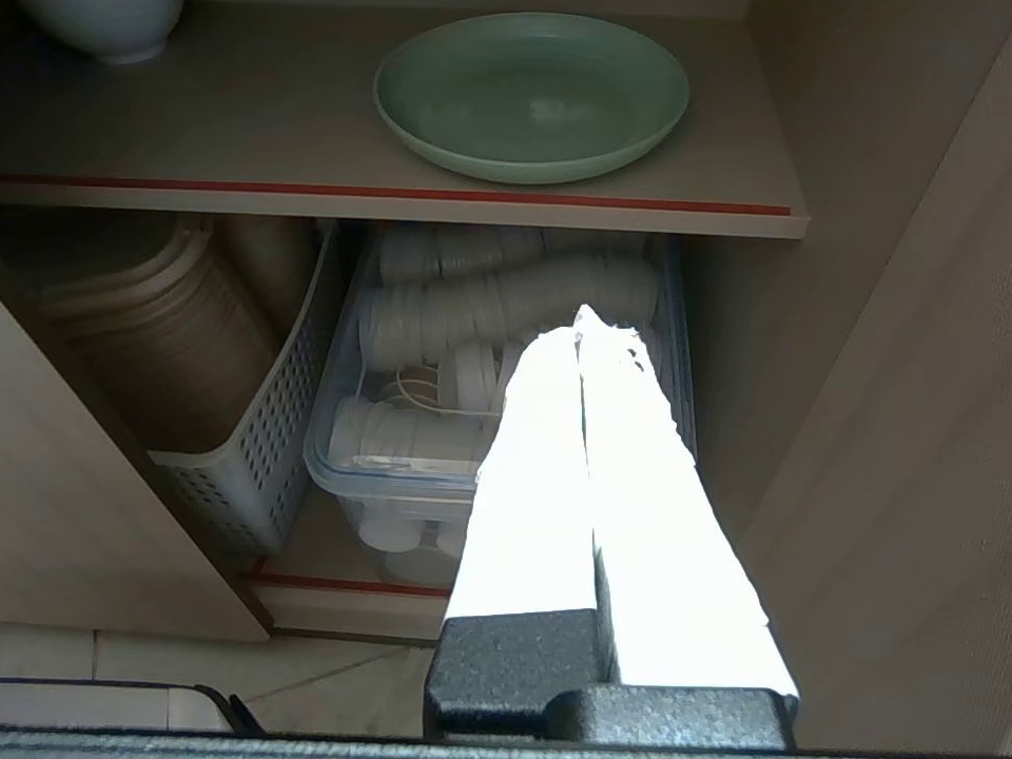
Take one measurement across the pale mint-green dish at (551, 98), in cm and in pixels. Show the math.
Actual span ≈ 19.9 cm
Endpoints: (374, 98), (687, 98)
Span in the image = 687 - 374 = 313 px
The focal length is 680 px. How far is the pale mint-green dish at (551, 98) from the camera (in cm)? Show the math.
Distance from the camera = focal length × actual span / span in the image = 680 × 19.9 / 313 = 43.2 cm
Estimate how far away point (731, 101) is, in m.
0.464
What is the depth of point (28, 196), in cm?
42.1
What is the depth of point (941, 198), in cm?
24.8
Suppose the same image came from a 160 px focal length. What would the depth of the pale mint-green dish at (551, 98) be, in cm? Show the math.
Distance from the camera = focal length × actual span / span in the image = 160 × 19.9 / 313 = 10.2 cm
